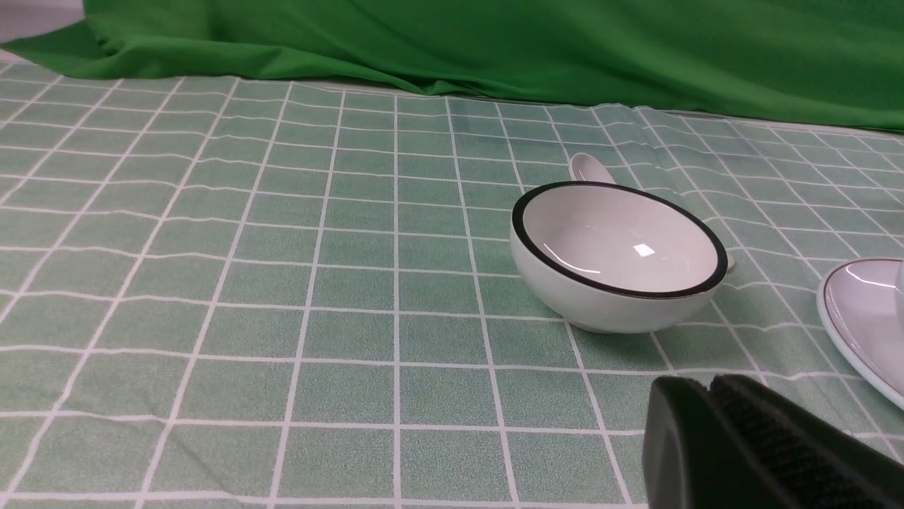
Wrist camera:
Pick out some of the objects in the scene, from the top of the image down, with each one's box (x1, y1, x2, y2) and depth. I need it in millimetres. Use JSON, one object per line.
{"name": "green cloth", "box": [3, 0, 904, 130], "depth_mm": 647}
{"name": "white spoon", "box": [569, 153, 735, 273], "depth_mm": 485}
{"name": "white bowl", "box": [510, 181, 729, 333], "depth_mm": 371}
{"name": "white plate", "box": [817, 259, 904, 409], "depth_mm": 385}

